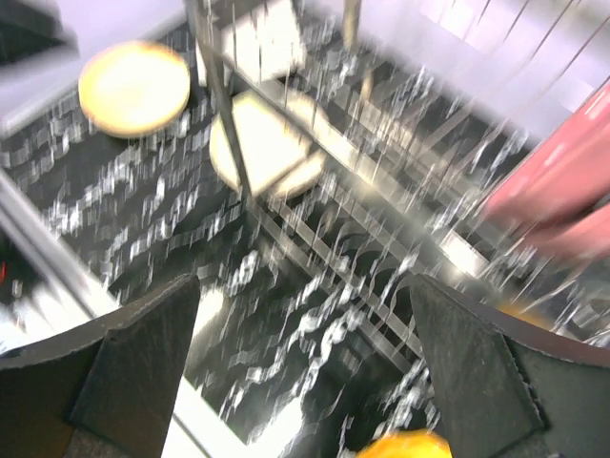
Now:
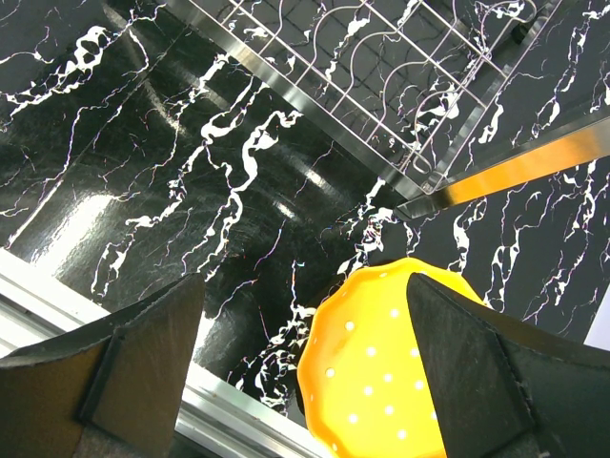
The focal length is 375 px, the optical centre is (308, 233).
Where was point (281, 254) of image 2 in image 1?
[336, 414]
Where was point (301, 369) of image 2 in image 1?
out of view
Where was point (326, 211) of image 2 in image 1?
[370, 388]
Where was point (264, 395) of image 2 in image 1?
out of view
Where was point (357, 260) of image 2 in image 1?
[389, 429]
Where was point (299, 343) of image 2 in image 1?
out of view
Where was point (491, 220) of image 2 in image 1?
hidden
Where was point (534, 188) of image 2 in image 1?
hidden
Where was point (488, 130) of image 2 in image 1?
hidden
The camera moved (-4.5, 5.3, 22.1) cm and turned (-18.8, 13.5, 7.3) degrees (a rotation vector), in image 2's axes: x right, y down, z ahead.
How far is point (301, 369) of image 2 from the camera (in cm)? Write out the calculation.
In image 1: out of view, so can't triangulate
Depth ~ 31.6 cm
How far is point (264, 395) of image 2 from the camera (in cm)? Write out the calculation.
In image 1: out of view, so can't triangulate
Depth ~ 32.9 cm
